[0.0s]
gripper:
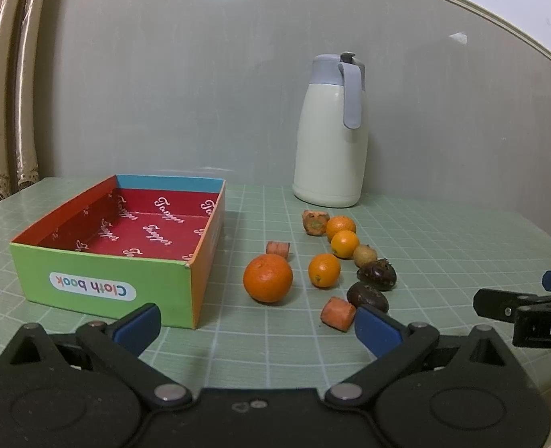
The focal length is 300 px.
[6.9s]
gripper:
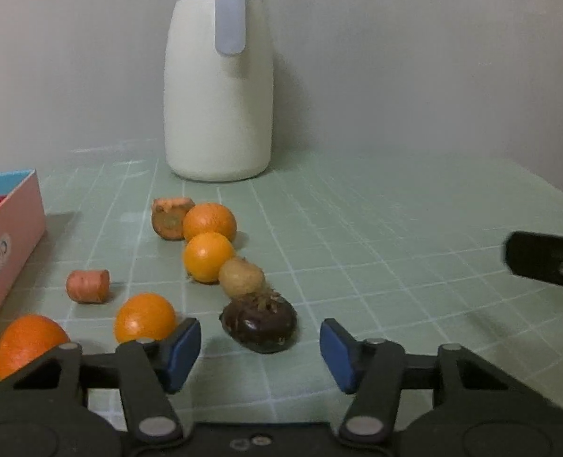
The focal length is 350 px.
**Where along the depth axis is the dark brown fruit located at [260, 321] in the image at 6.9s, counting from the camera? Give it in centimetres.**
roughly 16.7 cm

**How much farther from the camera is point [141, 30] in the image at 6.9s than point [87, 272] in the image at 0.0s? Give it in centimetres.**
23.8 cm

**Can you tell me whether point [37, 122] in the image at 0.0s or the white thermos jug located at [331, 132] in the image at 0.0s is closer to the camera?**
the white thermos jug located at [331, 132] in the image at 0.0s

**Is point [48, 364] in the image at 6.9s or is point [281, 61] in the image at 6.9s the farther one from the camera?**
point [281, 61] in the image at 6.9s

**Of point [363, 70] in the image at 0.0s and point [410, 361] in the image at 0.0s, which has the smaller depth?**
point [410, 361] in the image at 0.0s

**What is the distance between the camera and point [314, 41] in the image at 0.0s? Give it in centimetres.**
roughly 54.5 cm

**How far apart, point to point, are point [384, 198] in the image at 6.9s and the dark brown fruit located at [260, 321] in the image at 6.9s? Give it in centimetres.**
roughly 25.5 cm

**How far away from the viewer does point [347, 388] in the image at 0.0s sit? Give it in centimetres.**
roughly 6.0 cm

